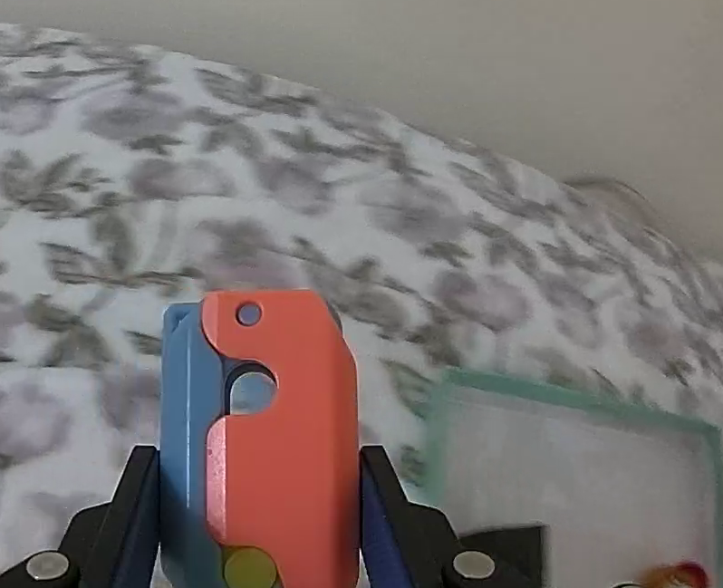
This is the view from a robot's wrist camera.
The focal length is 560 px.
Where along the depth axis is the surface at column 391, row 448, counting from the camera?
About 0.286 meters.
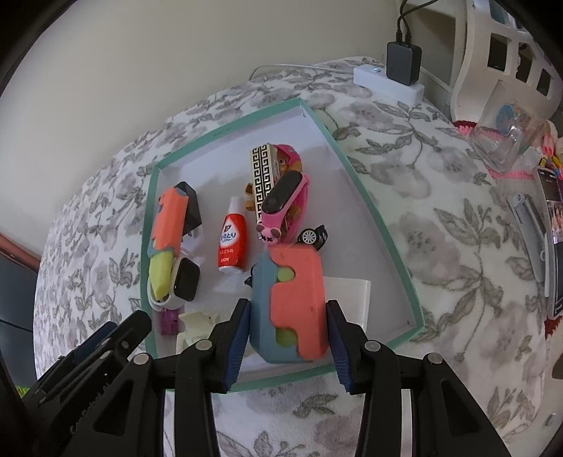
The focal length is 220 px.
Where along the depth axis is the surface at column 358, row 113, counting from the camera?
About 0.240 meters.
